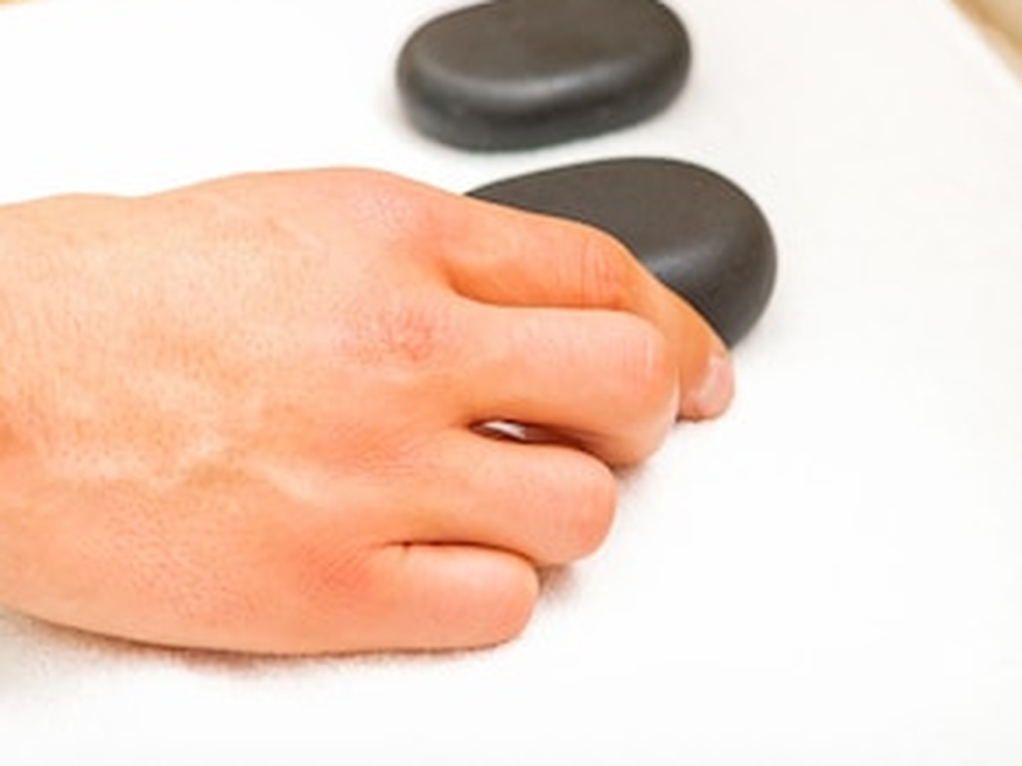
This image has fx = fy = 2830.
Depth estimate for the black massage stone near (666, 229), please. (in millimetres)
528 mm from the camera.
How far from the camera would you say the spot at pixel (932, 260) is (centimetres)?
Depth: 54.4 cm.
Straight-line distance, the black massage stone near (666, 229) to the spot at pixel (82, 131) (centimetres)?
It comes to 13.9 cm.
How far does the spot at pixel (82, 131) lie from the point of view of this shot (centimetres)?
The spot at pixel (82, 131) sits about 60.6 cm away.
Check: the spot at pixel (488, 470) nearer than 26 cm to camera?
no
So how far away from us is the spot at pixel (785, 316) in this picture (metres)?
Looks like 0.538 m.
